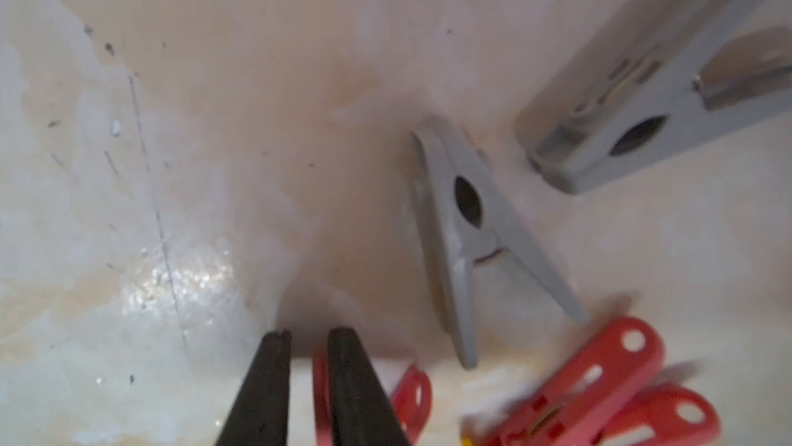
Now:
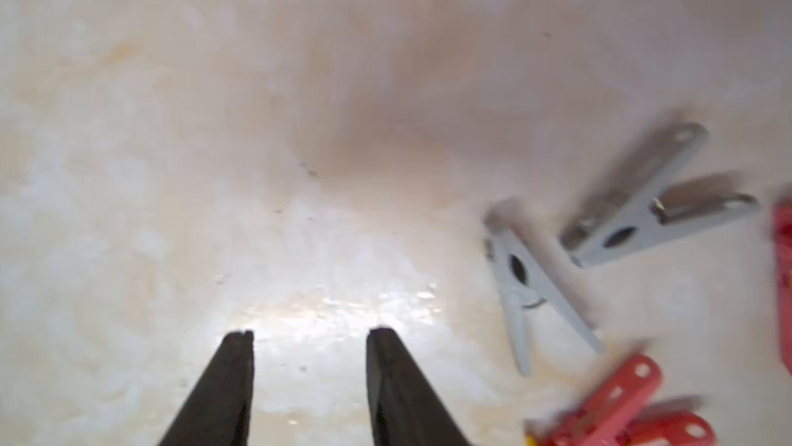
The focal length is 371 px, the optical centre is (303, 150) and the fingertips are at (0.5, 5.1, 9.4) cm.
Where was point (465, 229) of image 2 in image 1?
[381, 138]
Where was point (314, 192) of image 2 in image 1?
[116, 85]
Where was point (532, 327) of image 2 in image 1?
[480, 289]
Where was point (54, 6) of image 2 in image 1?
out of view
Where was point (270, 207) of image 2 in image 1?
[38, 115]
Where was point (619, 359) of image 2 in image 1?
[596, 323]
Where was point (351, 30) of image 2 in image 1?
out of view
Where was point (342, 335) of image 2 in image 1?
[189, 326]
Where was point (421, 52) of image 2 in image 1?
out of view
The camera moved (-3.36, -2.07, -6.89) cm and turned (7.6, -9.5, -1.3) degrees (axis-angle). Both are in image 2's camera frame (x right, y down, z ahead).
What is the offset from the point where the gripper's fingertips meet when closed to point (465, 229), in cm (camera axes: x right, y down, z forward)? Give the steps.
Match in image 1: (381, 138)
Lens distortion: small, but non-square pixels can throw off triangulation
Depth by eye ≈ 15.2 cm
Right of the camera ≈ 6.6 cm
Down from the camera ≈ 3.0 cm
From the fingertips = (right, down, depth) - fingertips = (6.6, 3.0, 15.2) - (0.5, 5.1, 9.4) = (6.1, -2.1, 5.8) cm
Between the fingers? no
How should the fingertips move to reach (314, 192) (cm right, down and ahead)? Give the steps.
Match in image 1: (116, 85)
Lens distortion: small
Without the rotation = (116, 85) rotated by (-7.6, 9.5, 1.3) degrees = (191, 134)
Parallax in x = 191 - 314 = -123 px
Pixels from centre = 191 - 303 = -112 px
Depth = (focal length · move right - pixels from centre · move ahead) / parallax = (371 · (-3.36) - (-112) · (-6.89)) / (-123) = (-1246.56 - 771.68) / (-123) = -2018.24 / (-123) = 16.4 cm
Right of the camera = (x - centre x) · depth / focal length = (314 - 303) · 16.4 / 371 = 0.5 cm
Down from the camera = (y - centre y) · depth / focal length = (192 - 150) · 16.4 / 371 = 1.9 cm
From the fingertips = (right, down, depth) - fingertips = (0.5, 1.9, 16.4) - (0.5, 5.1, 9.4) = (0.0, -3.2, 7.0) cm
Between the fingers? no
